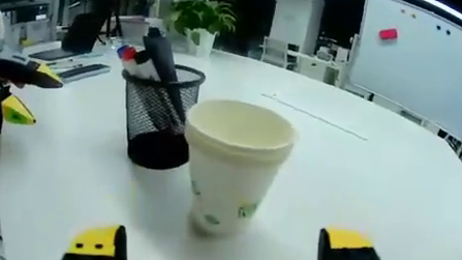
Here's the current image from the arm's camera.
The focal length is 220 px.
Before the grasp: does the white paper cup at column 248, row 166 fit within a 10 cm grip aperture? yes
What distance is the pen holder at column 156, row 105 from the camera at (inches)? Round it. 8 in
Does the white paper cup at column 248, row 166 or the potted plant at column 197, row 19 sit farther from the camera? the potted plant
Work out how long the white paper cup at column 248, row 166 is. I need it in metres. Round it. 0.10 m
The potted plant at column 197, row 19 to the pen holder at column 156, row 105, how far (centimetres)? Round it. 87 cm
